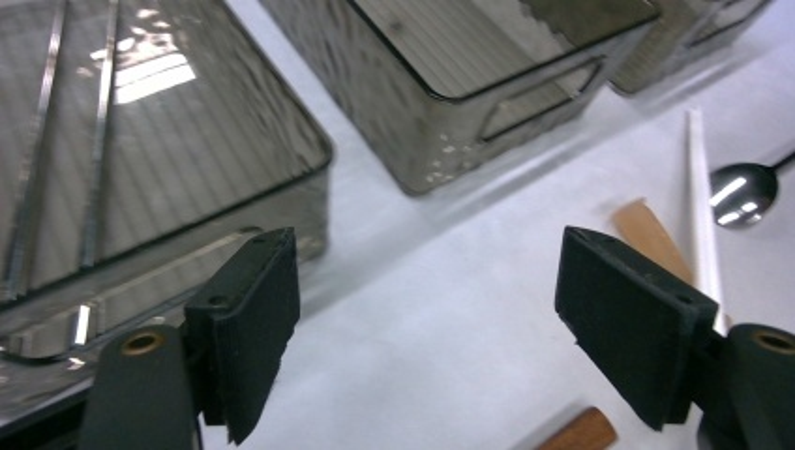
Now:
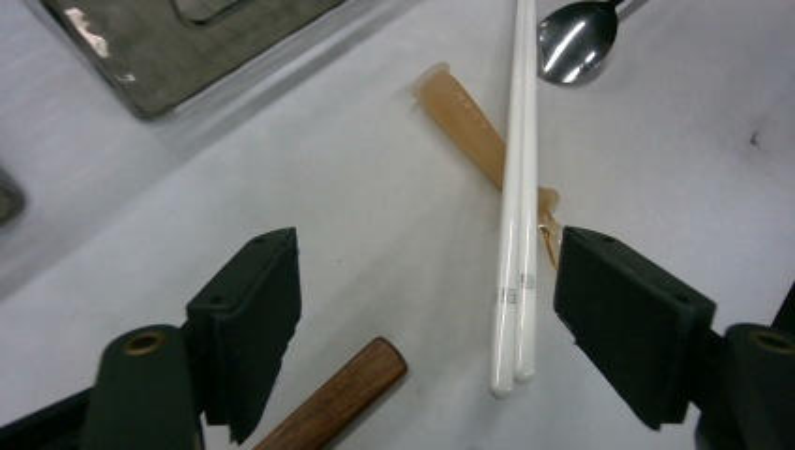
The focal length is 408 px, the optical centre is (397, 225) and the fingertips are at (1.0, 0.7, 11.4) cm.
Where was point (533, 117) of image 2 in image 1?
[713, 248]
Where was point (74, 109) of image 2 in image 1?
[358, 178]
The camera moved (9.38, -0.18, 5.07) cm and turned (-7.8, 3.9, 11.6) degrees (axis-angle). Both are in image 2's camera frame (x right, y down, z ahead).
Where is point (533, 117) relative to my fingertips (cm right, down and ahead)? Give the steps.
In image 1: (713, 248)
Lens distortion: small
Corrected for the turn = (713, 248) rotated by (7.8, -3.9, -11.6) degrees = (667, 134)
Shift in x = 667 - 533 = 134 px
Pixels from centre = 667 - 397 = 270 px
Depth = (focal length * move right - pixels from centre * move ahead) / shift = (408 * 9.38 - 270 * 5.07) / 134 = (3827.04 - 1368.9) / 134 = 2458.14 / 134 = 18.3 cm
Right of the camera = (x - centre x) * depth / focal length = (533 - 397) * 18.3 / 408 = 6.1 cm
Down from the camera = (y - centre y) * depth / focal length = (117 - 225) * 18.3 / 408 = -4.8 cm
From the fingertips = (right, down, depth) - fingertips = (6.1, -4.8, 18.3) - (1.0, 0.7, 11.4) = (5.1, -5.5, 6.9) cm
Would the fingertips close on that exact spot? no
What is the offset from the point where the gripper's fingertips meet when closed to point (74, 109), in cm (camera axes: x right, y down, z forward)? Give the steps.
In image 1: (358, 178)
Lens distortion: small
Corrected for the turn = (358, 178) rotated by (7.8, -3.9, -11.6) degrees = (314, 132)
Shift in x = 314 - 74 = 240 px
Pixels from centre = 314 - 397 = -83 px
Depth = (focal length * move right - pixels from centre * move ahead) / shift = (408 * 9.38 - (-83) * 5.07) / 240 = (3827.04 - (-420.81)) / 240 = 4247.85 / 240 = 17.7 cm
Right of the camera: about -14.2 cm
Down from the camera: about -5.1 cm
From the fingertips = (right, down, depth) - fingertips = (-14.2, -5.1, 17.7) - (1.0, 0.7, 11.4) = (-15.2, -5.8, 6.3) cm
Would the fingertips close on that exact spot? no
